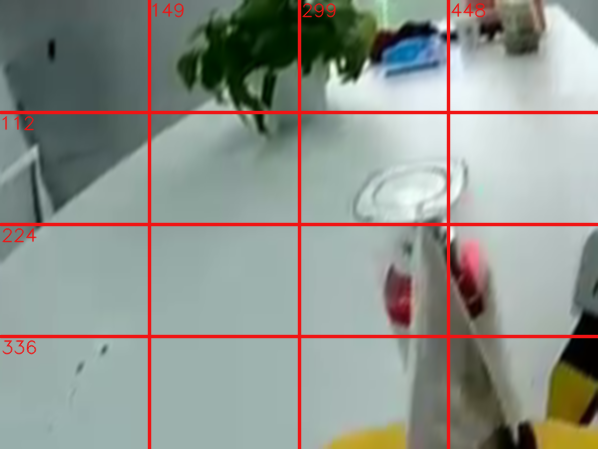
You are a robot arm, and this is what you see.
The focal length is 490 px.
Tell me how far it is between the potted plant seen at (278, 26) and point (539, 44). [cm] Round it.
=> 61 centimeters
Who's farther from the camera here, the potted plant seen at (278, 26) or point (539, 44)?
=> Point (539, 44)
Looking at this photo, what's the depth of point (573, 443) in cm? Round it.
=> 8 centimeters
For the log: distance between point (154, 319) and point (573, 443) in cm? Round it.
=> 46 centimeters
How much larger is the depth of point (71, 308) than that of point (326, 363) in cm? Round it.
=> 24 centimeters
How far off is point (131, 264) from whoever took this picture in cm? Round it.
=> 62 centimeters
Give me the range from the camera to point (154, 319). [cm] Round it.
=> 49 centimeters
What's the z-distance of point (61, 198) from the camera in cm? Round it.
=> 350 centimeters
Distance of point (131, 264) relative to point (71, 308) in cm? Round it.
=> 10 centimeters
